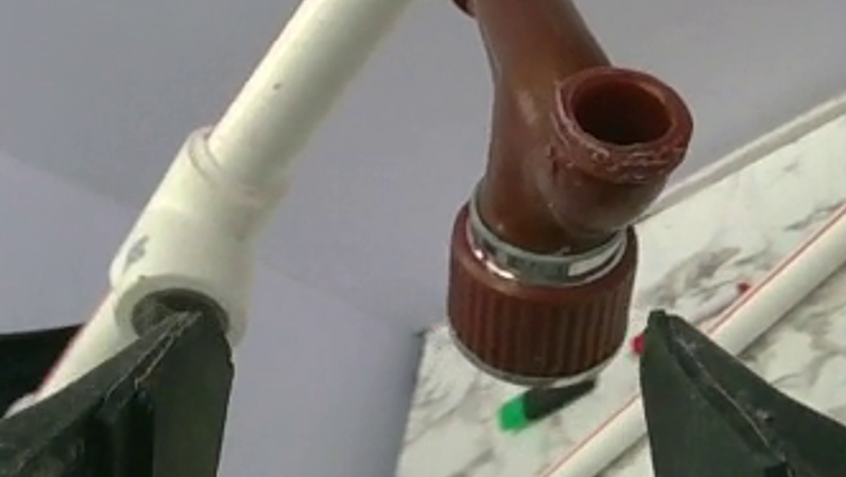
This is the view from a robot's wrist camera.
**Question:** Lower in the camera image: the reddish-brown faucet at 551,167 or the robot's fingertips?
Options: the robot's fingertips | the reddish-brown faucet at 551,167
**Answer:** the robot's fingertips

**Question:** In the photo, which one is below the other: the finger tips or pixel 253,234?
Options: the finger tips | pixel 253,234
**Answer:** the finger tips

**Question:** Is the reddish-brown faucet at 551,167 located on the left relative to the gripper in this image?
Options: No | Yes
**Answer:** No

